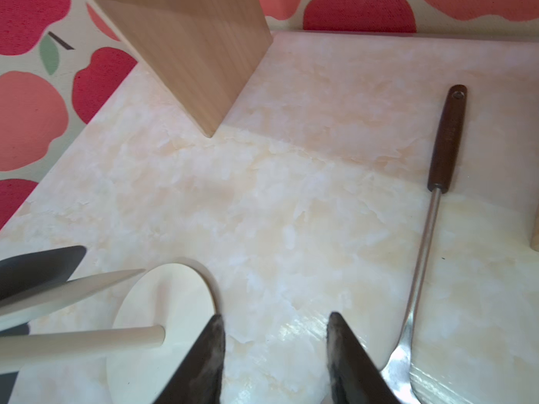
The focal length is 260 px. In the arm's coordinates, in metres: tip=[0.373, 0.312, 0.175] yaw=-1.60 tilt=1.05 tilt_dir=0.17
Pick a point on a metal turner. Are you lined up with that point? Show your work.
Metal turner: at (446, 139)
Where the gripper would land if it went straight down: (332, 343)
Gap right in the picture ≈ 0.129 m
Gap up in the picture ≈ 0.160 m
Picture right, in the arm's axes = (cos(yaw), sin(yaw)) = (cos(-1.60), sin(-1.60)) = (-0.029, -1.000)
Picture up, in the arm's axes = (-sin(yaw), cos(yaw)) = (1.000, -0.029)
Move = gap right · picture right + gap up · picture up = 0.129 · (-0.029, -1.000) + 0.160 · (1.000, -0.029) = (0.156, -0.134) m
Target = tip + move = (0.373, 0.312) + (0.156, -0.134) = (0.529, 0.178) m
Distance to move = √(0.156² + (-0.134)²) = 0.206 m
Lined up (within 0.02 m)? 0.206 ≥ 0.02, so no
